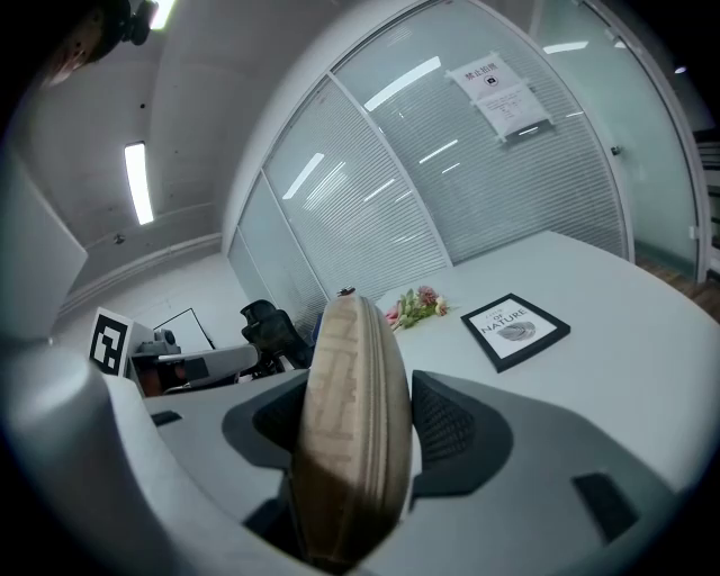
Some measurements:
- please estimate depth for the tan case at [349, 428]
A rough figure will do. Write numbers in words.
- Seven centimetres.
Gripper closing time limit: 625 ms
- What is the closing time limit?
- 625 ms
- Tell me the distance between the tan case at [349, 428] and the surface at [368, 146]. A rough figure will do. Write numbers in words.
- One hundred twenty centimetres.
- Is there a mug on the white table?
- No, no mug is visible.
- Depth reading at the surface at [287, 200]? A rough figure will do. Write numbers in words.
- One hundred thirty-four centimetres.
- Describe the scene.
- A gripper holds a tan, zippered fabric item above a white table in an office. A bunch of flowers and a black-framed print lie on the table. Behind it are glass partitions with a paper notice, and an office chair stands further back on the left.
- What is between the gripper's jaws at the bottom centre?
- It is a tan fabric item with a zip, like a pouch or case.
- Seen from the camera, which is farther off, the surface at [300, 181] or the surface at [255, 284]?
- The surface at [255, 284].
